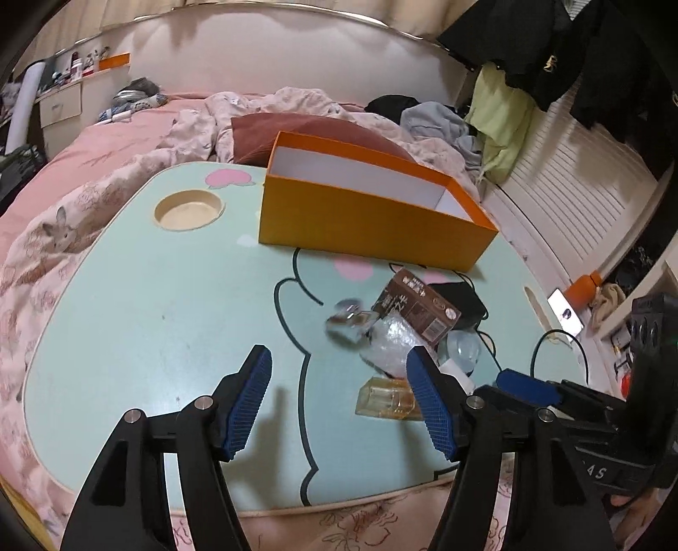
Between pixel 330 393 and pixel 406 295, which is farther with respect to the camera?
pixel 406 295

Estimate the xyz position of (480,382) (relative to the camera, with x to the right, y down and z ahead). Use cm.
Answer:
(11.9, 8.1, 18.2)

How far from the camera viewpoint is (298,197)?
0.189 metres

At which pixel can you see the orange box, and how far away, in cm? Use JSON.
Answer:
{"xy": [373, 229], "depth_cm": 22.1}

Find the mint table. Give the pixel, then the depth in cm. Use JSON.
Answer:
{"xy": [148, 318], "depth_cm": 14.2}

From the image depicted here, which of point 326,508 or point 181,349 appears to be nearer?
point 326,508

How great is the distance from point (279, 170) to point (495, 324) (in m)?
0.299

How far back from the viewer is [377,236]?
22.7 centimetres

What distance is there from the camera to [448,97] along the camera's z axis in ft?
3.500

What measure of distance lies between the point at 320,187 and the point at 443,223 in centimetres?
11.8

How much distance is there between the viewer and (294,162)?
0.921ft

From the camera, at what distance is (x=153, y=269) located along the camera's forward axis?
16.9 centimetres

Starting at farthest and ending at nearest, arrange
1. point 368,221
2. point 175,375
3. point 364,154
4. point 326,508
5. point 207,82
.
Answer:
point 207,82 → point 364,154 → point 368,221 → point 175,375 → point 326,508

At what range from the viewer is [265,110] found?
755mm

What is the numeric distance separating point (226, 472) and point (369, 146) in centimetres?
40.5

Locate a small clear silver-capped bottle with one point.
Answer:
(348, 324)

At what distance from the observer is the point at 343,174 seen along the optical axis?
30.0 cm

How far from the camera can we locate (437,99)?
108.5 cm

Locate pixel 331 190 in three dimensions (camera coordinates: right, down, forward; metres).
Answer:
(-0.004, -0.070, 0.187)

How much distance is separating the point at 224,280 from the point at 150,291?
0.060 m
